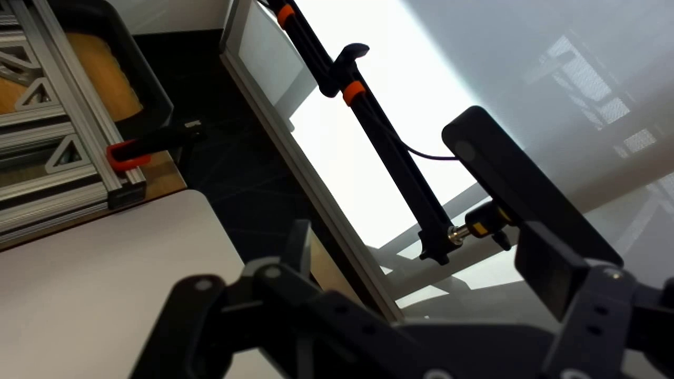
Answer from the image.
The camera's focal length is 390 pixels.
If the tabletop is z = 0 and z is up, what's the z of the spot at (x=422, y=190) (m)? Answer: 0.153 meters
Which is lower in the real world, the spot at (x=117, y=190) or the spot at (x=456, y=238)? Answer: the spot at (x=117, y=190)
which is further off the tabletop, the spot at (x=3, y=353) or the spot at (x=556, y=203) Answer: the spot at (x=556, y=203)
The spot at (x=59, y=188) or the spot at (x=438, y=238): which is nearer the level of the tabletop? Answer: the spot at (x=59, y=188)
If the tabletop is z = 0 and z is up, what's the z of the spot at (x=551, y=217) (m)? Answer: 0.254 meters
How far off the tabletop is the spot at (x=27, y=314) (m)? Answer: 0.000 meters
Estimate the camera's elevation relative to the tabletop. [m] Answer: 0.434 meters
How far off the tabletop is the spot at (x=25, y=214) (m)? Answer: 0.031 meters
